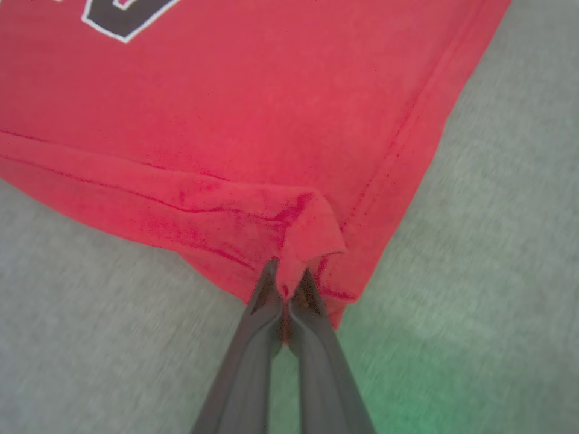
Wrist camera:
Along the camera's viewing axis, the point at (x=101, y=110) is fourteen centimetres out.
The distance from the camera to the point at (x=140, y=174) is twelve centimetres.
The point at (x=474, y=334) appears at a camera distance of eleven centimetres.
